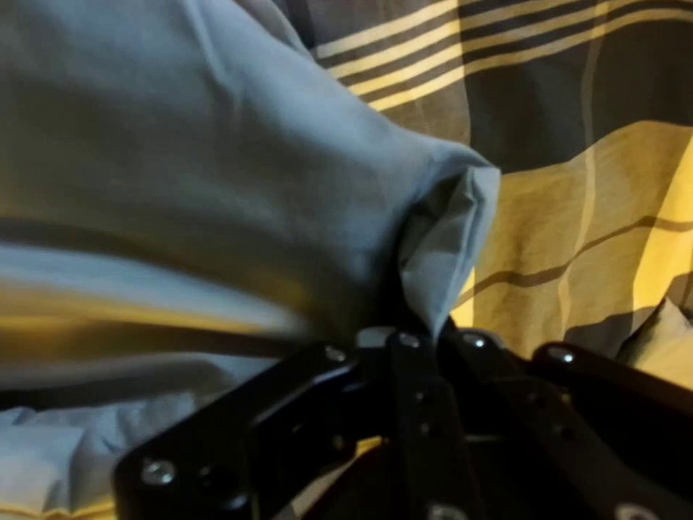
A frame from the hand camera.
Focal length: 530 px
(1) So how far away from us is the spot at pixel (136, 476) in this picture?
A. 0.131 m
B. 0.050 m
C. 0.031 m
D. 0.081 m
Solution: D
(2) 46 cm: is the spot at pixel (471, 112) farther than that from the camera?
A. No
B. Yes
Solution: A
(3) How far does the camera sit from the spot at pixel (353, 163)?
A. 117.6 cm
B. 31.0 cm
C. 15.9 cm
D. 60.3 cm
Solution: C
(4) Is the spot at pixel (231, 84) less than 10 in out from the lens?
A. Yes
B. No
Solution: A
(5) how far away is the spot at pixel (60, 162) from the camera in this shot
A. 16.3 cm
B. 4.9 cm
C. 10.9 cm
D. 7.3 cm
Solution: A
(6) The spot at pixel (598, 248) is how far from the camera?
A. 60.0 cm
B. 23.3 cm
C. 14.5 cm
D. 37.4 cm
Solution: D
